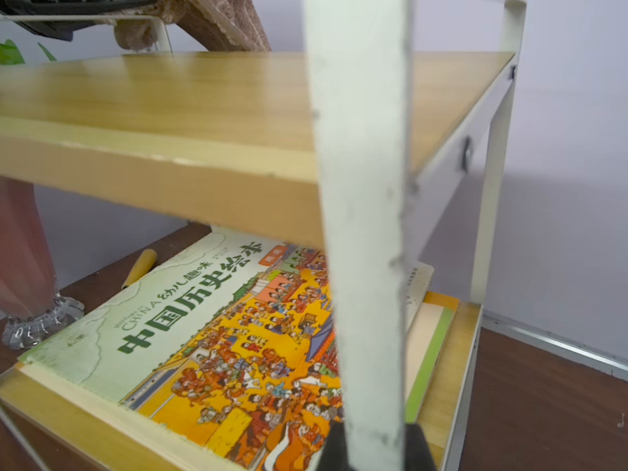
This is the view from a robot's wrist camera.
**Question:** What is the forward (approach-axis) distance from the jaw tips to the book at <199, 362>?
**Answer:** Around 111 mm

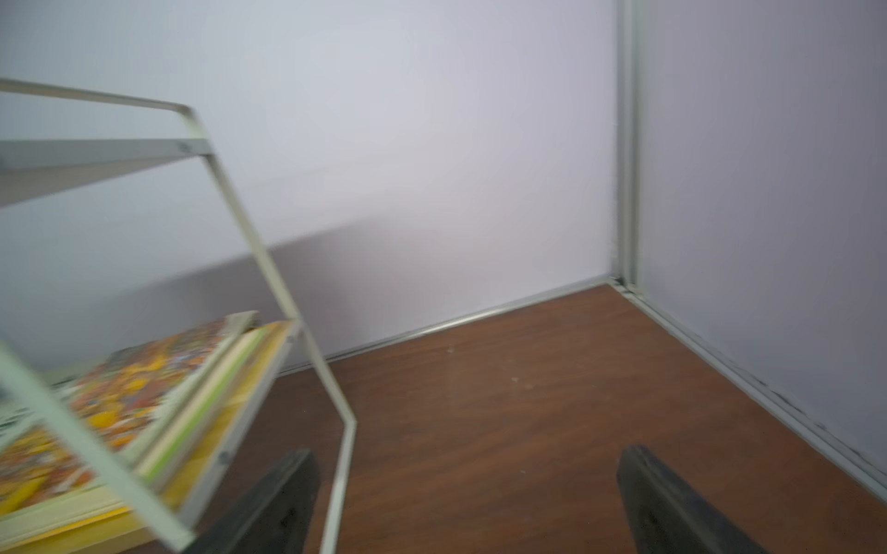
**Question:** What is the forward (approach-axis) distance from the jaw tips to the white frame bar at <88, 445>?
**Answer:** Around 32 mm

